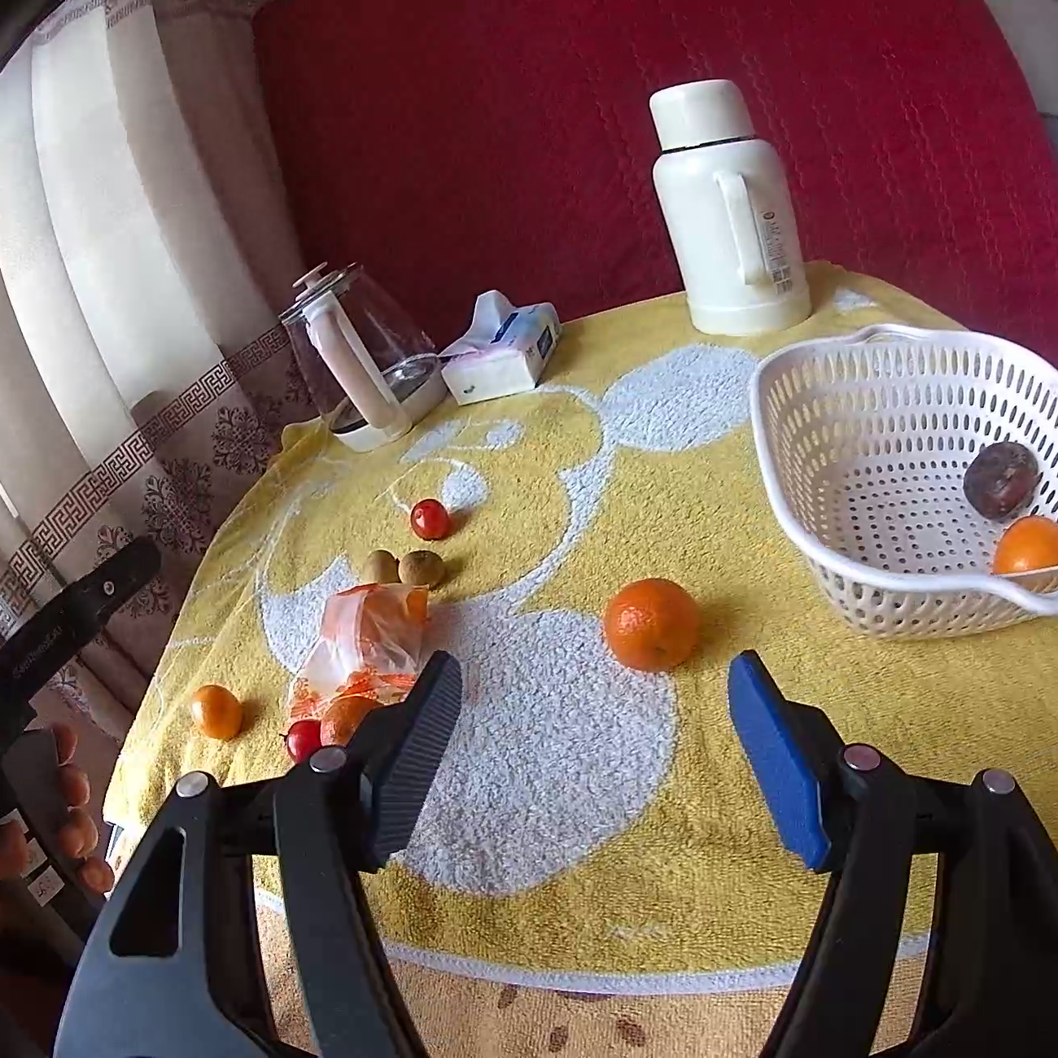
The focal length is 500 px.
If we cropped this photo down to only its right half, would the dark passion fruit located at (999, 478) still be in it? Yes
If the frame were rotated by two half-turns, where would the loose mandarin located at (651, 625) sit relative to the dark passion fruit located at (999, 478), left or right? Left
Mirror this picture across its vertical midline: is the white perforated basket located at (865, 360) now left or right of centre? Left
